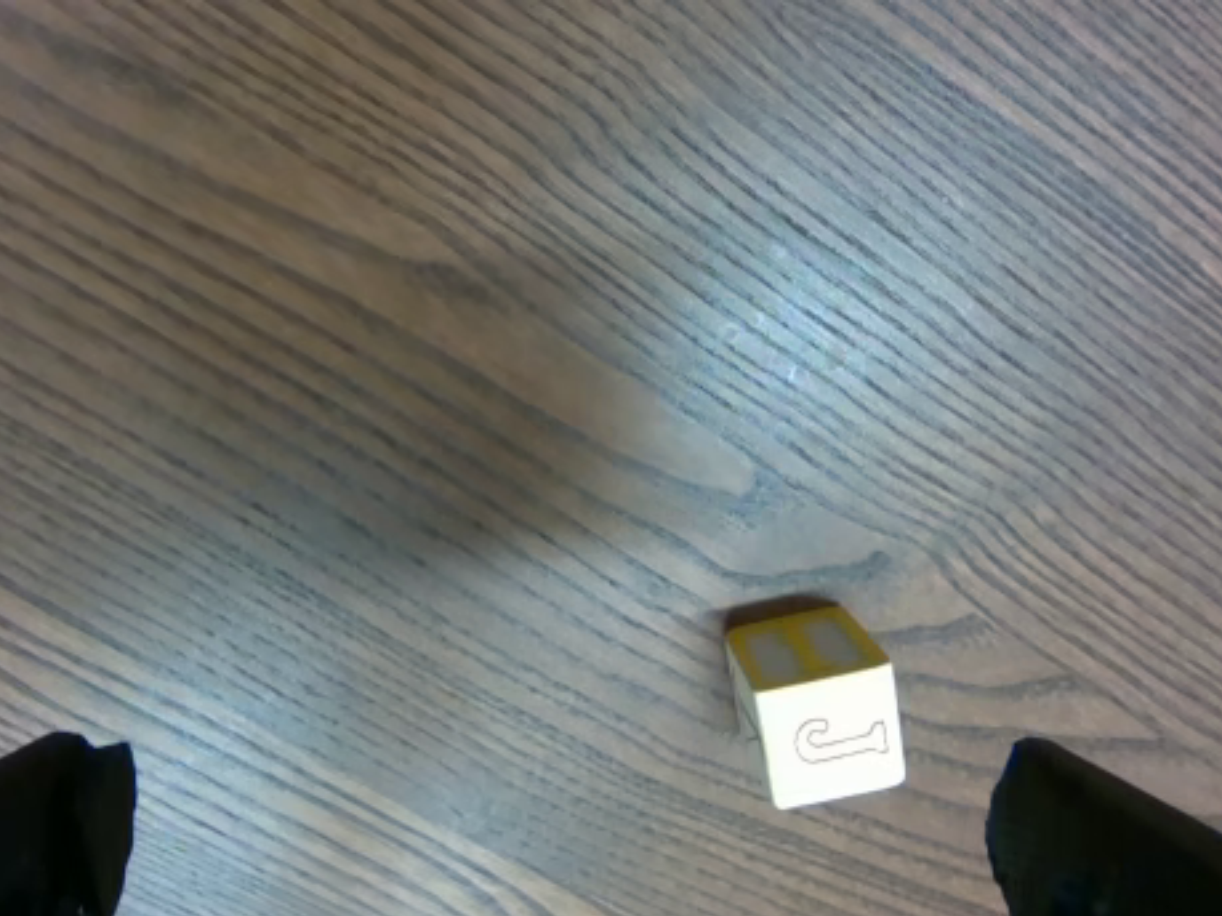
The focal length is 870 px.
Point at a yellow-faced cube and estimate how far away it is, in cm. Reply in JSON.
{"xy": [815, 704], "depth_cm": 18.1}
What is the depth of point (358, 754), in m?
0.22
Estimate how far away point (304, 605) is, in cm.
20.6
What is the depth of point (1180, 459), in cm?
19.9
